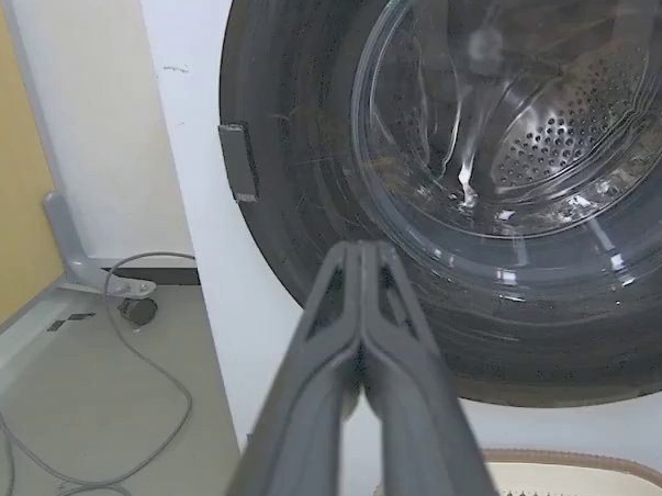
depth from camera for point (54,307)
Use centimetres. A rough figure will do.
Roughly 115 cm.
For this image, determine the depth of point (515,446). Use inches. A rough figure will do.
Roughly 22 in.
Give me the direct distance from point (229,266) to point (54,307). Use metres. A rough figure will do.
Roughly 0.81 m.
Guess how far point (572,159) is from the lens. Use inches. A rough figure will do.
Roughly 18 in.
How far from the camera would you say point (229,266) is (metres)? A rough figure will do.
Roughly 0.50 m.
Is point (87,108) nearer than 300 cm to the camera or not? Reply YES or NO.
YES.
